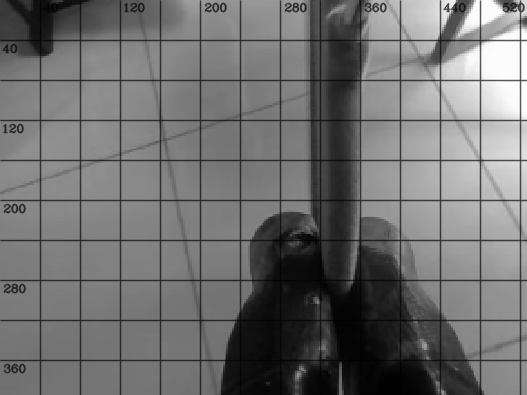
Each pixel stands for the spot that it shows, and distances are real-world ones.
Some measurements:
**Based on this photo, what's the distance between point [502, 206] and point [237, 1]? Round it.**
28 inches.

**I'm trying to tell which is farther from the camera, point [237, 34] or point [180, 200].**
Point [237, 34].

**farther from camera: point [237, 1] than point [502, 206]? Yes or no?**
Yes.

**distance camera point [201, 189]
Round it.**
32 inches.

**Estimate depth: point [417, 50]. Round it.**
33 inches.

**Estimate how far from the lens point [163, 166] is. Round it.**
33 inches.

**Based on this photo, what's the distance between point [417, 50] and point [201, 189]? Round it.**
20 inches.

